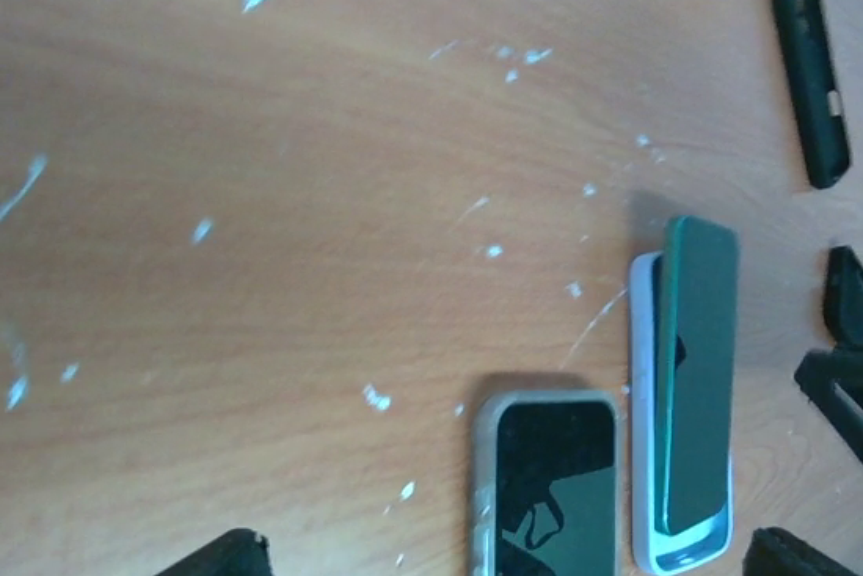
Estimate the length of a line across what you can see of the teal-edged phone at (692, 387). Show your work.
Actual size ~ 14.5 cm
Edges: (686, 528), (700, 220)
Size in pixels = sqrt((700 - 686)**2 + (528 - 220)**2) = 308 px
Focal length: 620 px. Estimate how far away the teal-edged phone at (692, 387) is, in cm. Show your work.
Depth = focal length * actual size / size in pixels = 620 * 14.5 / 308 = 29.2 cm
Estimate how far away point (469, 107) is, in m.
0.222
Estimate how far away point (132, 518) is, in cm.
14.1
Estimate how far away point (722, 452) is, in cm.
31.7
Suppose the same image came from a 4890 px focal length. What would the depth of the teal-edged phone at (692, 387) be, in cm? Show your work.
Depth = focal length * actual size / size in pixels = 4890 * 14.5 / 308 = 230.2 cm
